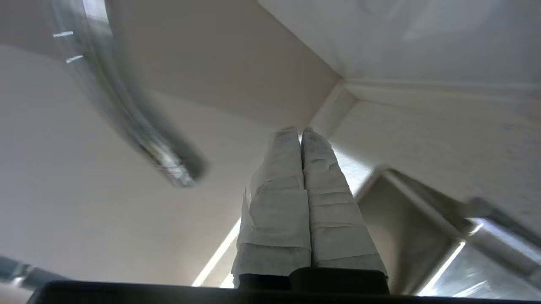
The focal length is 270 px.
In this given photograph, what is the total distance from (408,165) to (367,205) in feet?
0.31

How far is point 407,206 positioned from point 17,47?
599 millimetres

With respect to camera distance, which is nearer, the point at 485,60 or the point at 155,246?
the point at 485,60

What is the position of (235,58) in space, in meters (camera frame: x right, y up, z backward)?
(-0.061, 0.157, -0.457)

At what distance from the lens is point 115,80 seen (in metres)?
0.42

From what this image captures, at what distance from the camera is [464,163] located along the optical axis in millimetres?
285

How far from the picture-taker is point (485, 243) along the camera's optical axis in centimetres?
41.2

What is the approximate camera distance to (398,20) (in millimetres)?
275

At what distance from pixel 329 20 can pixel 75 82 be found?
37.8 cm

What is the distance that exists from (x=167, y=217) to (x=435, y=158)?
449 millimetres

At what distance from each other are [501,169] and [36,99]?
0.58m

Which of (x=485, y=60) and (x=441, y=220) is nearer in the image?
(x=485, y=60)

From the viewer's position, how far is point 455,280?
413 mm

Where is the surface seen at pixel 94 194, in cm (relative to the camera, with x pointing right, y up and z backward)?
(-30.9, -7.3, -47.2)

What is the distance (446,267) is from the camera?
0.43 m

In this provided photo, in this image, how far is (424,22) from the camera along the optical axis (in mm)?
254

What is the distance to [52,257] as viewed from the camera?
490 mm

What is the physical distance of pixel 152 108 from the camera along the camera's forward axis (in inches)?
17.67

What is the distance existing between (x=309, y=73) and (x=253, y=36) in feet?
0.39

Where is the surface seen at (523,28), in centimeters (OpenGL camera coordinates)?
(18.3, 9.1, -19.7)

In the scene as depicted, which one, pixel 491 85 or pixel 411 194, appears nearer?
pixel 491 85
